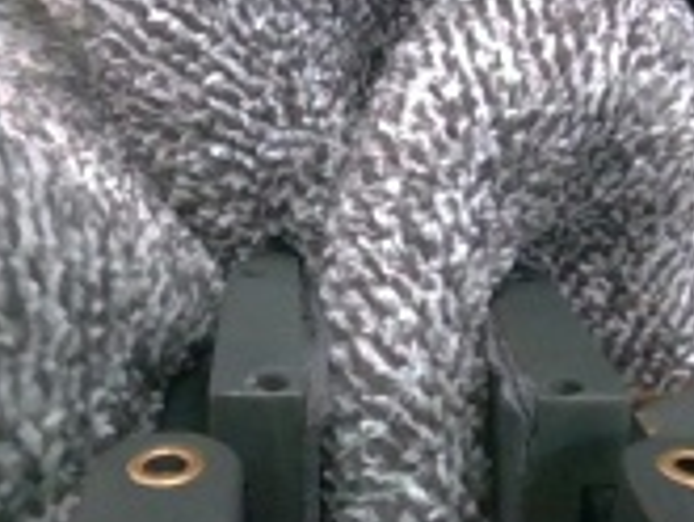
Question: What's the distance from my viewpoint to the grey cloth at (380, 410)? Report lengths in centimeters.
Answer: I'd say 8.9 cm.

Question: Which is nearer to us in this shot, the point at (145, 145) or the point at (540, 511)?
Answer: The point at (540, 511) is closer.

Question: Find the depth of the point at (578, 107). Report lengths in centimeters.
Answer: That's 9.8 cm.

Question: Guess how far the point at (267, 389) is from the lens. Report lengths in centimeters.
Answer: Estimated at 8.4 cm.

